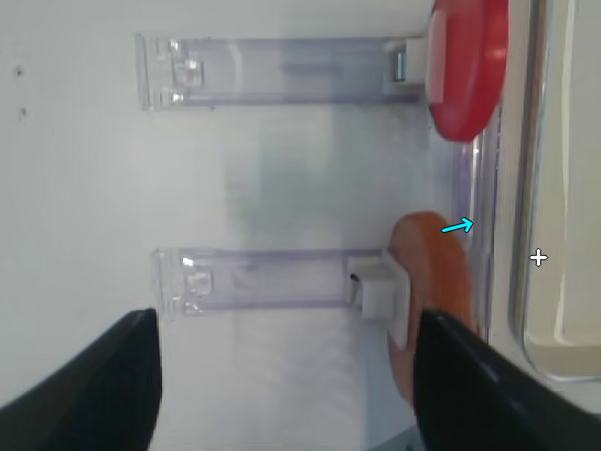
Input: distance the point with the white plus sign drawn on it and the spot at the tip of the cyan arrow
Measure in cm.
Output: 5 cm.
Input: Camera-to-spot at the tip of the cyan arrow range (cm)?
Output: 31 cm.
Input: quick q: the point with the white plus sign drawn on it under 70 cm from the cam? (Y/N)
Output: Y.
